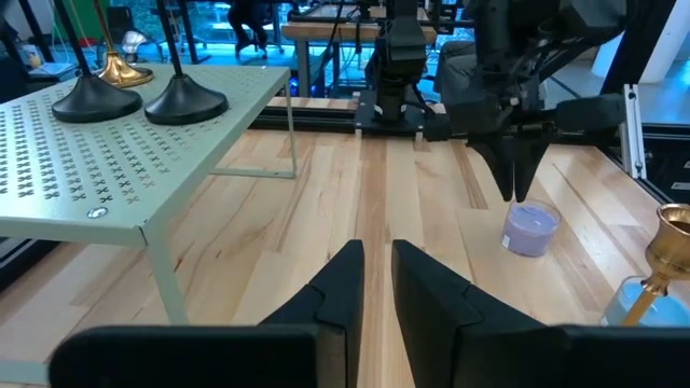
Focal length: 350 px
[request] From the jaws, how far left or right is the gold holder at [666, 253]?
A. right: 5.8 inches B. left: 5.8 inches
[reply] A
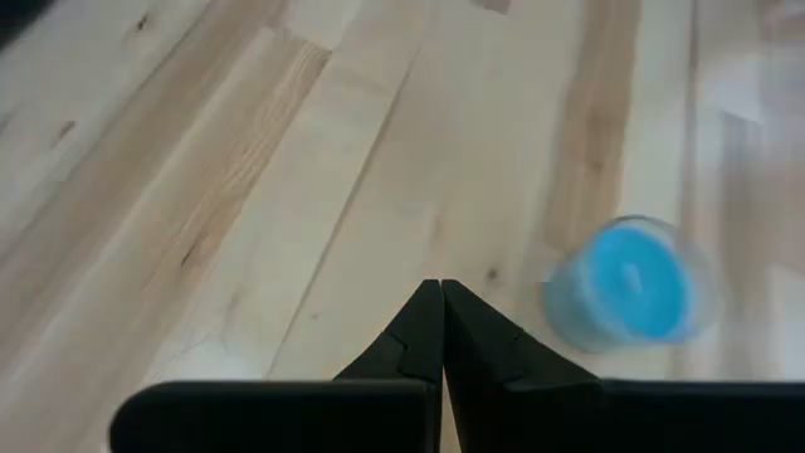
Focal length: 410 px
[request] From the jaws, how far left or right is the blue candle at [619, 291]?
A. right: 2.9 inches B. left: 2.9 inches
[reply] A
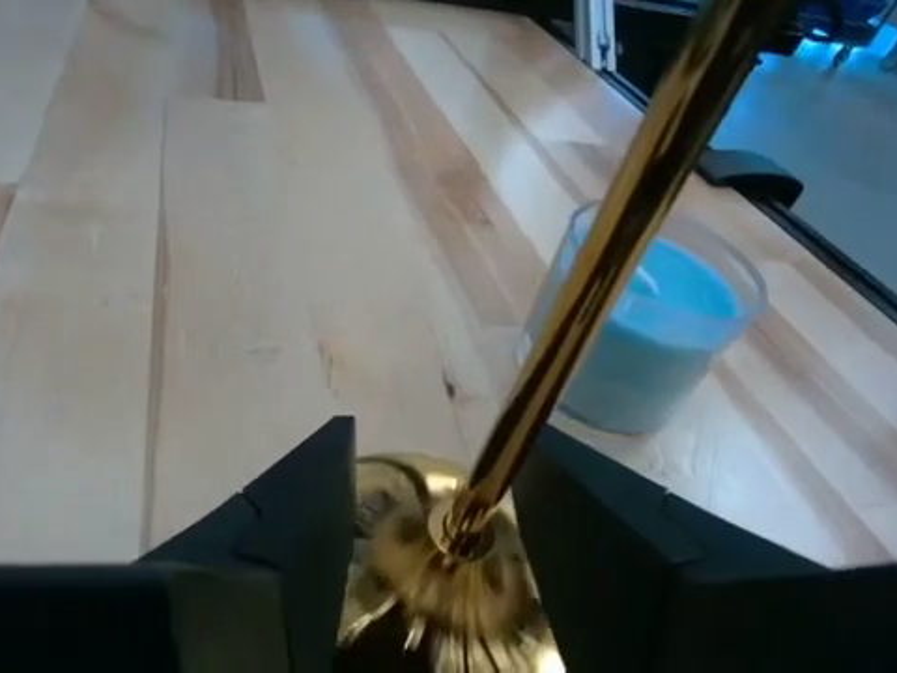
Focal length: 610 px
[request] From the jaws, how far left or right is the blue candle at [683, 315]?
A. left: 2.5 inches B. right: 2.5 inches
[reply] B
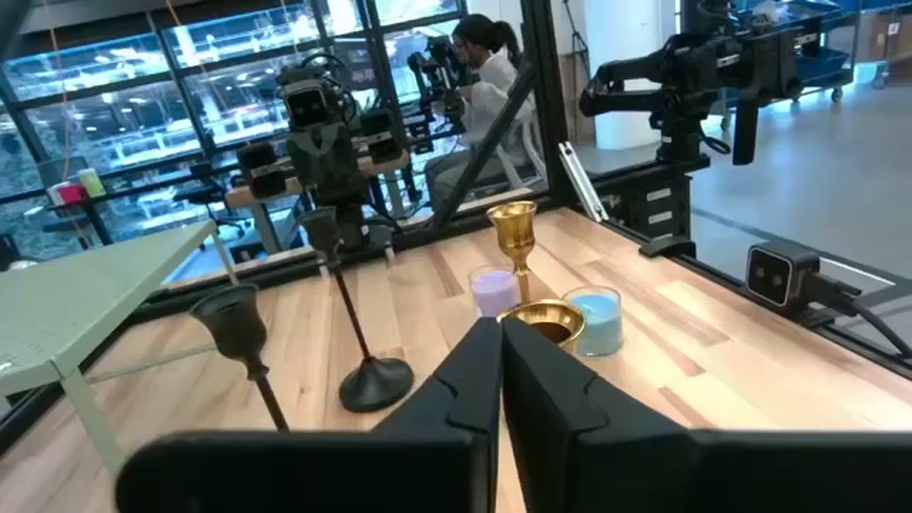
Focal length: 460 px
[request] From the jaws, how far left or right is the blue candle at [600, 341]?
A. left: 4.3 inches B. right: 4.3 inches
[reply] B
